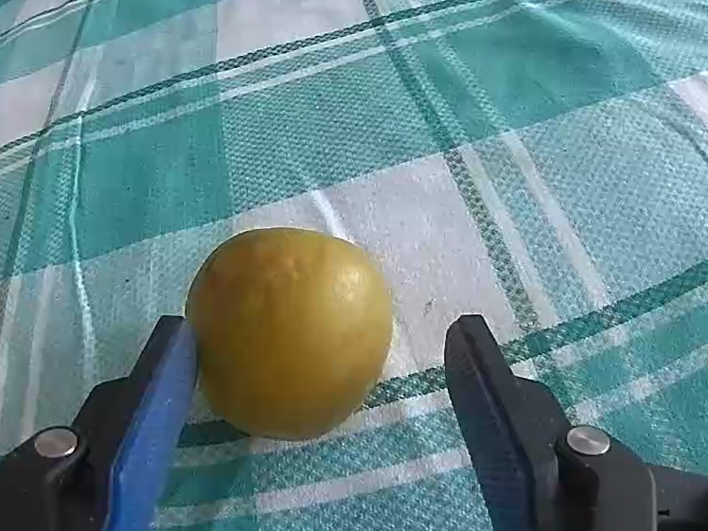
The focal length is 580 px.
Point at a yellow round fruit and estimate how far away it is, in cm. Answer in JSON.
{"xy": [291, 331], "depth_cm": 10.0}
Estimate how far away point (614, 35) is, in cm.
21.9
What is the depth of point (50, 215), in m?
0.226
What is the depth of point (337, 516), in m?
0.122
